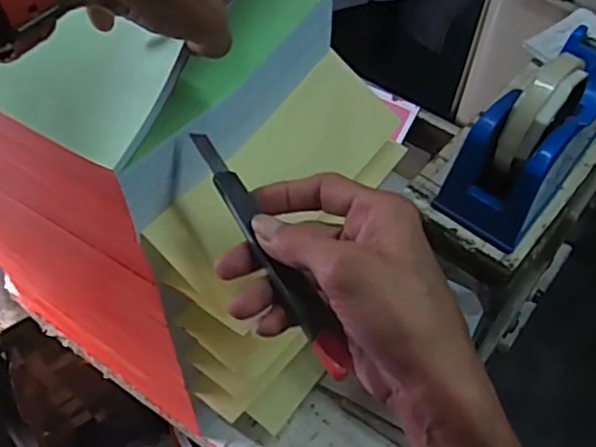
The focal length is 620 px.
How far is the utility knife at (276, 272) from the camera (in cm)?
32.2
